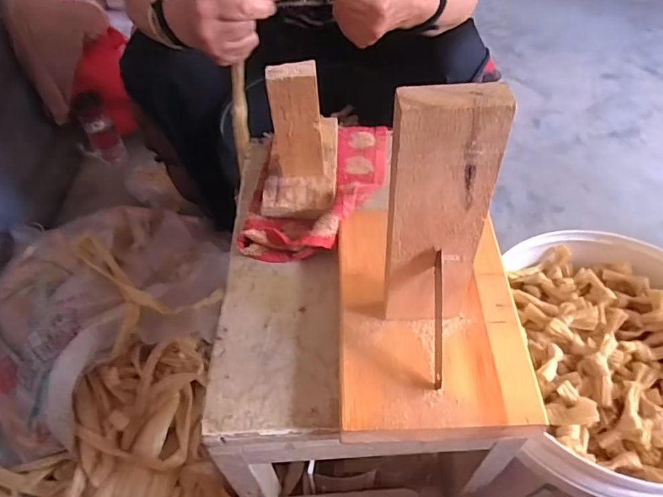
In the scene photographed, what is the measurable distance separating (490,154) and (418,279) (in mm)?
113

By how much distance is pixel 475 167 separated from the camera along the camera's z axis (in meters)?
0.269

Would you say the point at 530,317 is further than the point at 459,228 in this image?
Yes

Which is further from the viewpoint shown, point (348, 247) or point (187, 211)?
point (187, 211)

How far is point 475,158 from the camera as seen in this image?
26.5cm

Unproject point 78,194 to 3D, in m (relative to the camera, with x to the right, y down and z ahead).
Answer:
(-0.618, -0.131, 1.199)

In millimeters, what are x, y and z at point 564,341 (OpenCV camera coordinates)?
(253, 101, 536)

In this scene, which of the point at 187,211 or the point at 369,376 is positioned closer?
the point at 369,376

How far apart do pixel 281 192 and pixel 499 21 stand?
4.640 feet

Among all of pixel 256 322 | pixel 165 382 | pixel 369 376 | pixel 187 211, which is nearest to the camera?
pixel 369 376

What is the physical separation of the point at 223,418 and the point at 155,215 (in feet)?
2.274

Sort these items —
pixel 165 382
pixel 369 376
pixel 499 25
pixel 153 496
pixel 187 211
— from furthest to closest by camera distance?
pixel 499 25, pixel 187 211, pixel 165 382, pixel 153 496, pixel 369 376

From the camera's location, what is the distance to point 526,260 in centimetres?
61.9

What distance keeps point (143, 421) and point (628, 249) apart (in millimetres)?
704

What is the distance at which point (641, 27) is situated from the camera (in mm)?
1581

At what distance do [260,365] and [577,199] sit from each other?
3.249 ft

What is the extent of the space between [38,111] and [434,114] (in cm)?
138.0

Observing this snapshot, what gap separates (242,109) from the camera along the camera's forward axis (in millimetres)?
615

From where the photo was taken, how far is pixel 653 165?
1.187 metres

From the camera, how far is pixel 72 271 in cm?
89.5

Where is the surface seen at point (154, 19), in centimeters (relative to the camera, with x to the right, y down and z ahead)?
(-21.1, -27.3, 58.7)

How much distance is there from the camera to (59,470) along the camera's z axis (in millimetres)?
779

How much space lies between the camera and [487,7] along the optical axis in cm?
162.5
